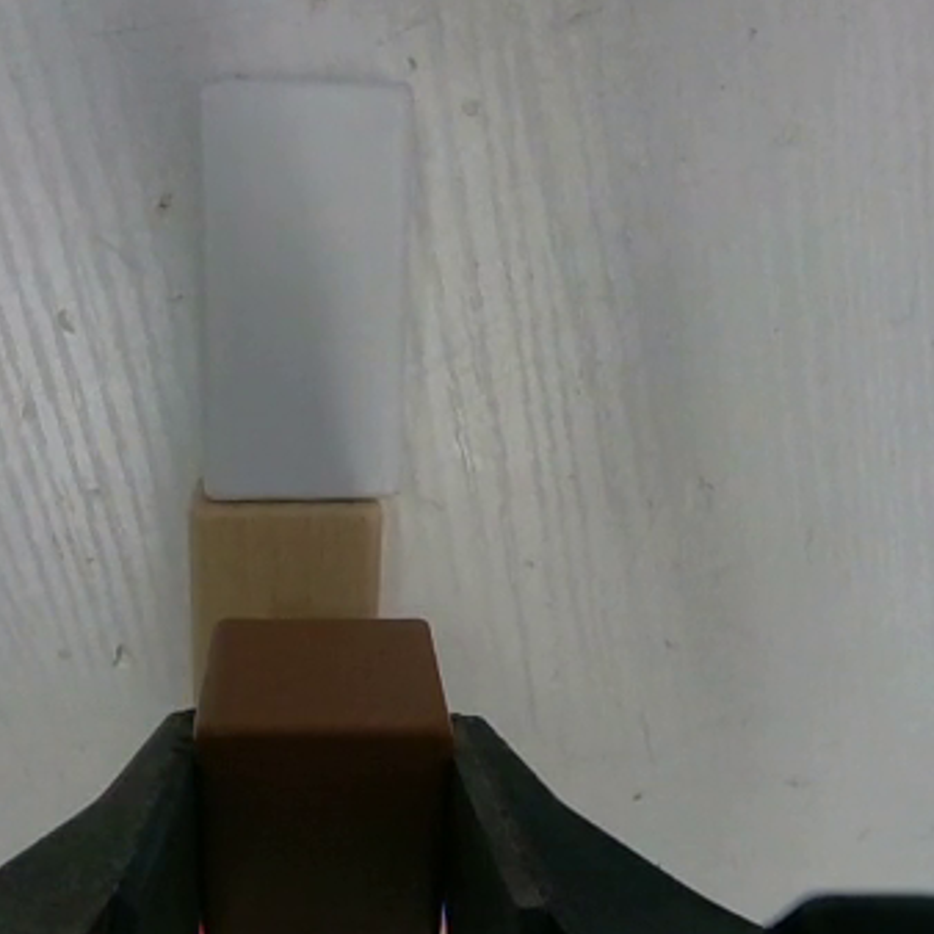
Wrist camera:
### For the pale wood block seen at (269,559) to reach the white block seen at (305,158), which vertical direction in the image does it need to move?
Up.

### In the wrist camera's frame, what's the left/right, up/down and forward/back translation from the white block seen at (305,158) to the small brown block seen at (324,714)?
3 mm to the right, 77 mm down, 33 mm back.

### Which side of the image should the pale wood block seen at (269,559) move toward to become horizontally centred?
Right.

### Is the white block seen at (305,158) too wide to grasp if the fingers open to 50 mm? Write 1 for yes and 0 for no.
0

